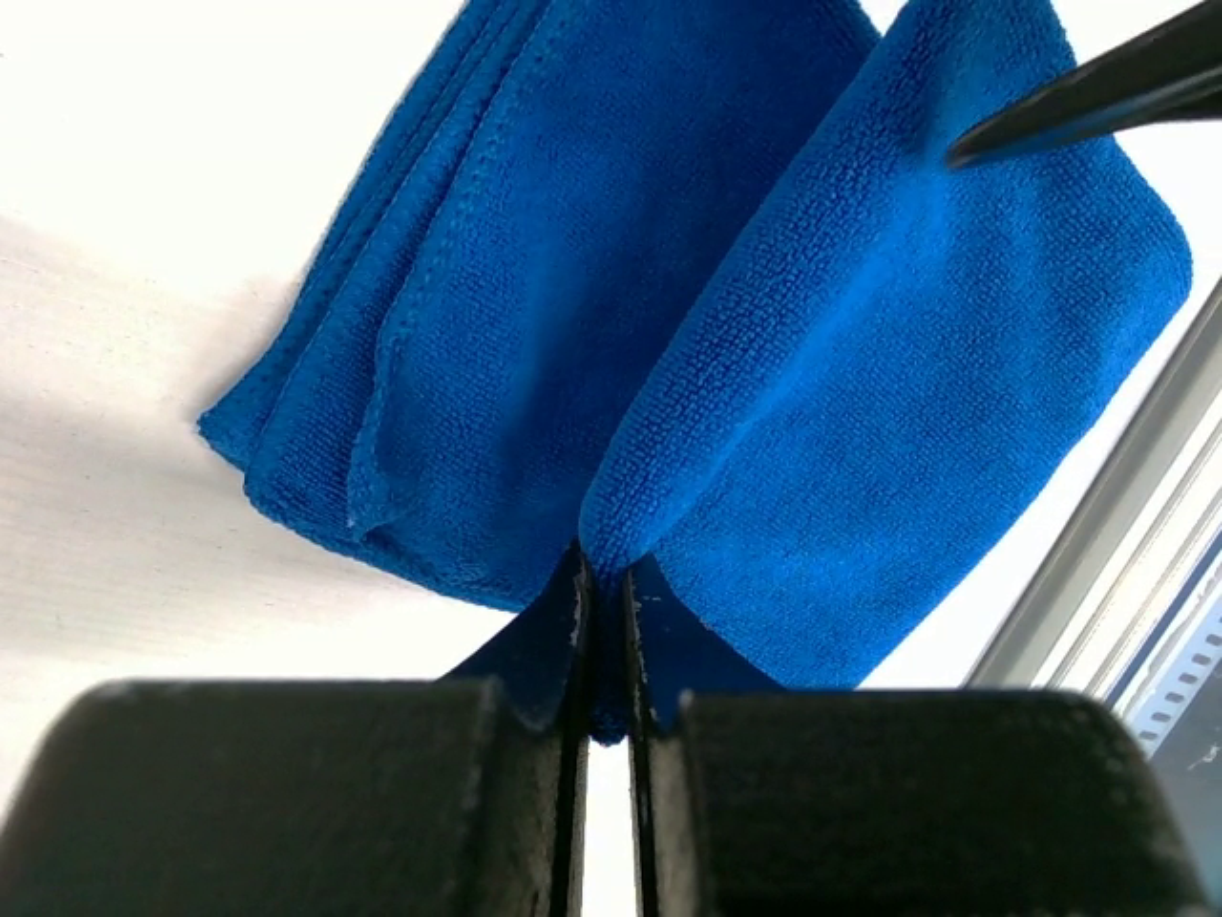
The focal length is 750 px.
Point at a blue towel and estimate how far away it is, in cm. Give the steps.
Location: (659, 291)
Edges: (406, 101), (1033, 494)
Apparent span = √((1033 - 406)² + (494 - 101)²) = 740 px
True span ≈ 16.6 cm
Distance from the camera = focal length · true span / apparent span = 750 · 16.6 / 740 = 16.8 cm
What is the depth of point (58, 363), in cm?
13.0
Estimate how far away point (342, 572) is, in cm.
16.7
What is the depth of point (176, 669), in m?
0.160
